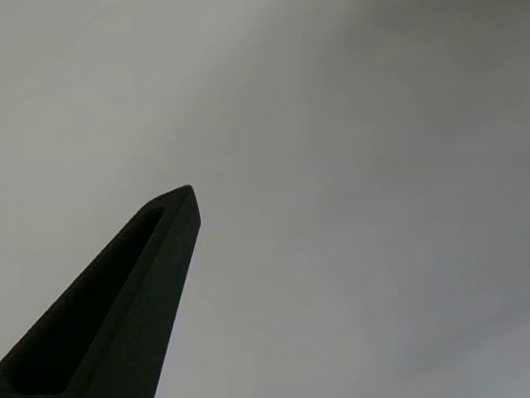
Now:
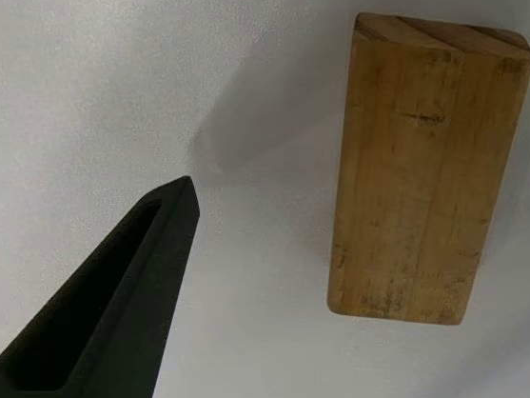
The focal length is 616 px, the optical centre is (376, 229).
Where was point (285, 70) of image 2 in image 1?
out of view
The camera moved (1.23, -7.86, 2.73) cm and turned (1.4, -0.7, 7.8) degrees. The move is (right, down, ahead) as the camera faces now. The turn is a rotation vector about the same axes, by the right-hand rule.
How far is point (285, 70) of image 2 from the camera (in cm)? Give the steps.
In image 1: out of view, so can't triangulate
Depth by eye ≈ 14.9 cm
